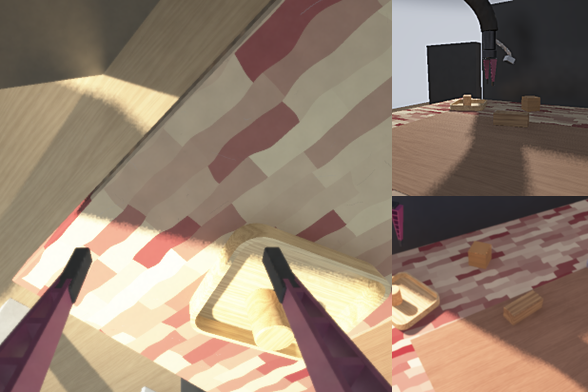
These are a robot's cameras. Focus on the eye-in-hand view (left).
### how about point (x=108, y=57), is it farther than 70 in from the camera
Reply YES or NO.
NO

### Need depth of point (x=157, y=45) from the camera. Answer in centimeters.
Around 89.9 cm.

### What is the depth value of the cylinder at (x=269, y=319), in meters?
0.193 m or so.

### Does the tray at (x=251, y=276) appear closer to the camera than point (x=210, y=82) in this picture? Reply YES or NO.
NO

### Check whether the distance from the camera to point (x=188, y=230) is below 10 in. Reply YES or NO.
YES

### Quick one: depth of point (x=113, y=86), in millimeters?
Close to 948 mm.

